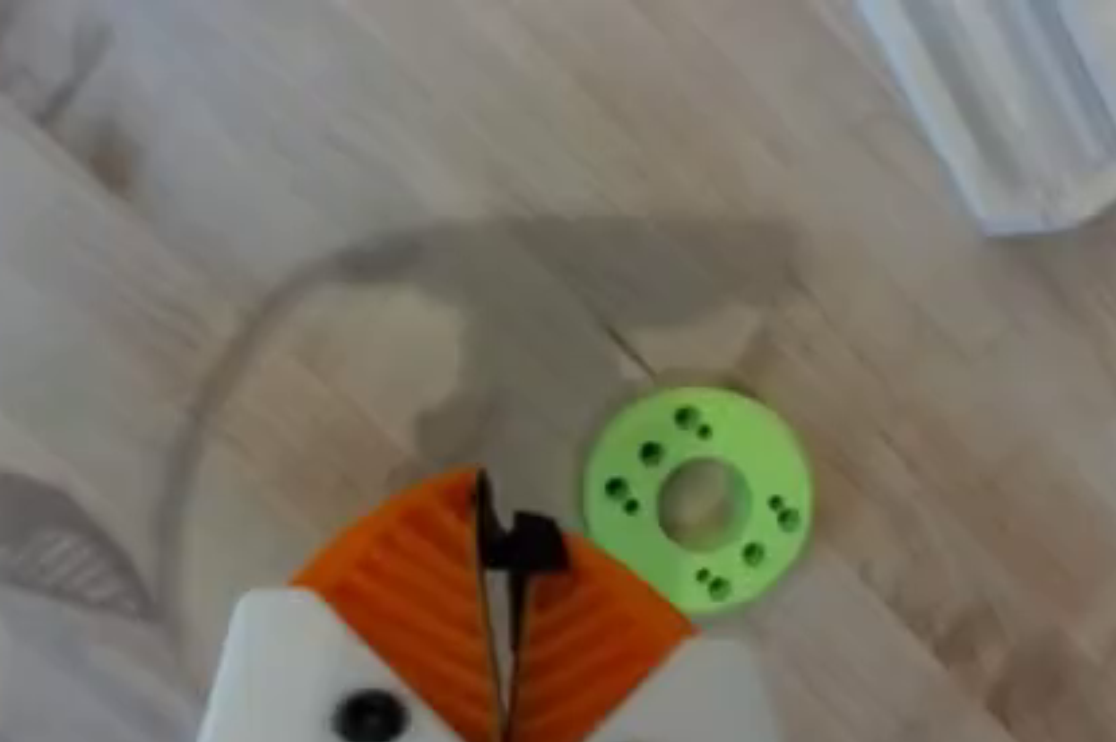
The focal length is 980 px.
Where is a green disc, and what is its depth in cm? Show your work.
Pixel: (695, 426)
Endpoints: (613, 422), (791, 561)
Span in pixels = sqrt((791 - 613)**2 + (561 - 422)**2) = 226 px
True span ~ 9.0 cm
Distance from the camera = focal length * true span / span in pixels = 980 * 9.0 / 226 = 39.0 cm
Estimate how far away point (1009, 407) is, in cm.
39.9
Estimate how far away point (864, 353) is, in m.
0.390
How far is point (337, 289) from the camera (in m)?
0.370
